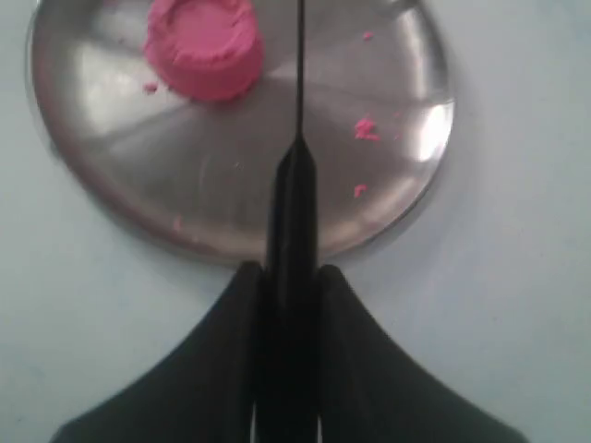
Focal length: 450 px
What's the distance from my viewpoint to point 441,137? About 12.6 in from the camera.
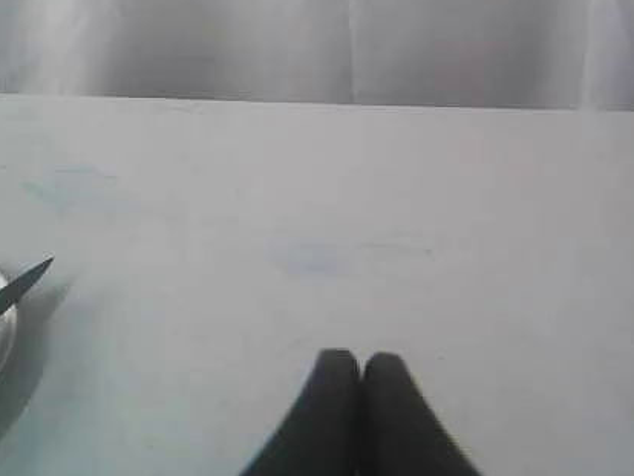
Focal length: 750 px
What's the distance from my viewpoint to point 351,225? About 22.1 in from the camera.
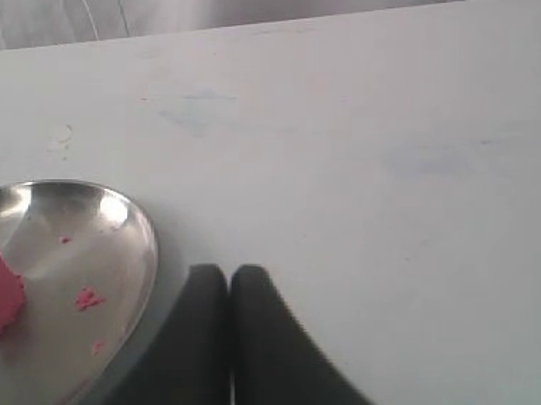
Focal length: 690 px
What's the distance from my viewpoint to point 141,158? About 22.8 in from the camera.
